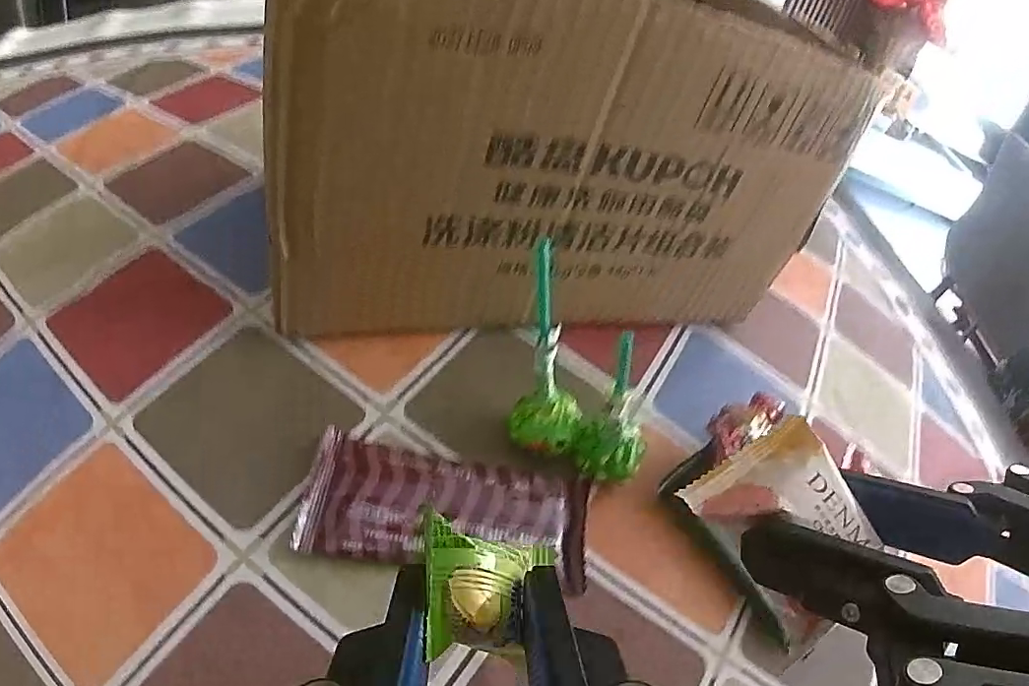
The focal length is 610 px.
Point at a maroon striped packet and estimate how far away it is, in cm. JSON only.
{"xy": [365, 496], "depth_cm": 19.3}
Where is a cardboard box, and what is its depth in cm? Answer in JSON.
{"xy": [475, 87], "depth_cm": 15.3}
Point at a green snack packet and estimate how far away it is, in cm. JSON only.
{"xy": [470, 576], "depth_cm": 11.2}
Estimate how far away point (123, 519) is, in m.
0.18
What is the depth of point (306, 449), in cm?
20.6
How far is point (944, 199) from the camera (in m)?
2.21
